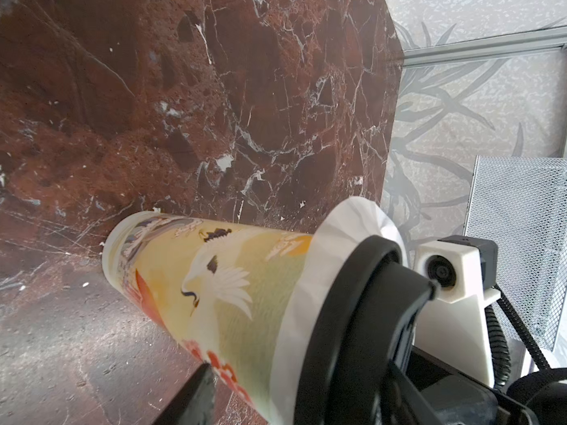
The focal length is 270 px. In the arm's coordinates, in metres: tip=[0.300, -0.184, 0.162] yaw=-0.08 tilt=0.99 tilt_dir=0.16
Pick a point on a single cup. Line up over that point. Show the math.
Single cup: at (222, 290)
Going straight down, the gripper lands at: (141, 293)
Offset right in the image ≈ -0.004 m
Offset up in the image ≈ 0.024 m
Image right, in the arm's axes = (cos(yaw), sin(yaw)) = (cos(-0.08), sin(-0.08)) = (0.997, -0.080)
Image up, in the arm's axes = (-sin(yaw), cos(yaw)) = (0.080, 0.997)
Move = offset right · image right + offset up · image up = -0.004 · (0.997, -0.080) + 0.024 · (0.080, 0.997) = (-0.002, 0.024) m
New position = tip + move = (0.300, -0.184) + (-0.002, 0.024) = (0.298, -0.160) m
Length of the move = √((-0.002)² + 0.024²) = 0.024 m
Lined up before moving (within 0.02 m)? 0.024 ≥ 0.02, so no
